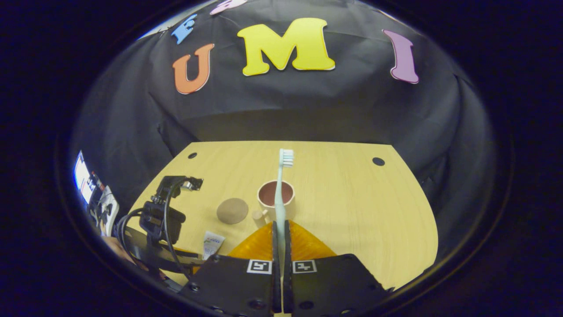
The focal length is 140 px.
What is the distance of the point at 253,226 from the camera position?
1.003 feet

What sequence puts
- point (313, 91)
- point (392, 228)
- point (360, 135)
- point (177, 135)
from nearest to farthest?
point (392, 228) < point (313, 91) < point (360, 135) < point (177, 135)

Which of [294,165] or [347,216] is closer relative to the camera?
[347,216]

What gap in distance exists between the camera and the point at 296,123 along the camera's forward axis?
1.806ft

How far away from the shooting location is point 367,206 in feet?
1.021

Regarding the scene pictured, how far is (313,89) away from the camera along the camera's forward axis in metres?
0.434

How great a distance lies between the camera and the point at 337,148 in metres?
0.545

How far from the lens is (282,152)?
17.2 centimetres

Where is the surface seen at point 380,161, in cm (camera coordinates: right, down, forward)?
(36.9, -0.7, 44.9)

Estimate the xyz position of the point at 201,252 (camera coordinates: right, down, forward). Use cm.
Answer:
(-19.7, 24.5, 23.2)

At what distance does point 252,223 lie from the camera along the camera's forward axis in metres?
0.313

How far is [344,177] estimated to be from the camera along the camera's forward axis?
0.410 meters

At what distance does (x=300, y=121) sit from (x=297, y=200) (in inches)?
13.69

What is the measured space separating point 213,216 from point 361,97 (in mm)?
641

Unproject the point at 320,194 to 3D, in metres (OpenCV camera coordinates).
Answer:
(0.102, 0.097, 0.368)

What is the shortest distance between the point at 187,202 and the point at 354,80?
2.381ft

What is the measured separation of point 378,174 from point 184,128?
38.51 inches

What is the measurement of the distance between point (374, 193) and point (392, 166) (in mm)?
186

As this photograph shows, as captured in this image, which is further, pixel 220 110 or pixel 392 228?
pixel 220 110

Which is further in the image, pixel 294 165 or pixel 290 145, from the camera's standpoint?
pixel 290 145

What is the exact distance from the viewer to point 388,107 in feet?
1.287

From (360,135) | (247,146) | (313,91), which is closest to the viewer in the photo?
(313,91)

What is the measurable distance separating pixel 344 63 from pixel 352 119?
252 millimetres
